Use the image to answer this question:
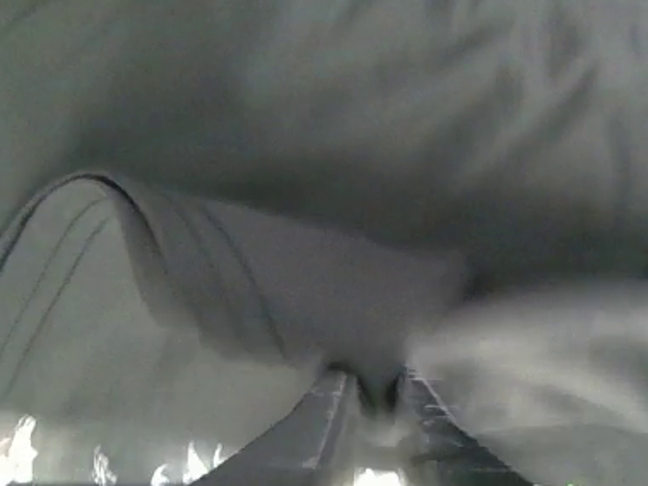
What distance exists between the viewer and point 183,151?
19.8 centimetres

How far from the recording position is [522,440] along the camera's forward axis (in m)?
0.247

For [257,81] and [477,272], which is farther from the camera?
[477,272]

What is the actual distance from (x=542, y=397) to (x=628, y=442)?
0.169ft

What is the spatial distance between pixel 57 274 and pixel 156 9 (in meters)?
0.082

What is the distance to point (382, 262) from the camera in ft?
0.728

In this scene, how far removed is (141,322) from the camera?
0.702ft

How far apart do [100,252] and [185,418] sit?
70mm

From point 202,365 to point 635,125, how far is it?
0.165 meters

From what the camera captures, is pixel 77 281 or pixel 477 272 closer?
pixel 77 281

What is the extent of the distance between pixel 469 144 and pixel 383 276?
0.167ft

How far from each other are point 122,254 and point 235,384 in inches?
2.30

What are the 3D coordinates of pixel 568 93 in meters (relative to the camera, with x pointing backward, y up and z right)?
(-0.209, 0.048, 0.078)

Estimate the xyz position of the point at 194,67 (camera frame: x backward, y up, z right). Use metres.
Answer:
(-0.190, 0.048, -0.035)

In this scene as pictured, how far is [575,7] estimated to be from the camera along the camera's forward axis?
0.655ft

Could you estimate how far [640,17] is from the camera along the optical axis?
20.3 cm

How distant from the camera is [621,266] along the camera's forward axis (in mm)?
242

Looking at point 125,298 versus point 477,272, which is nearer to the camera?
point 125,298

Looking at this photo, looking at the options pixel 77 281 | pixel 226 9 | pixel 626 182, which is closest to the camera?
pixel 226 9

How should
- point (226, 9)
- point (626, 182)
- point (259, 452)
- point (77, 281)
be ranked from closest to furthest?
1. point (259, 452)
2. point (226, 9)
3. point (77, 281)
4. point (626, 182)

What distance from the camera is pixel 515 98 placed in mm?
207

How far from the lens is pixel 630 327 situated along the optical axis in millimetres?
232

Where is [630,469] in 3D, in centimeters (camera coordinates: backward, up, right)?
(-26.3, -9.5, 12.8)
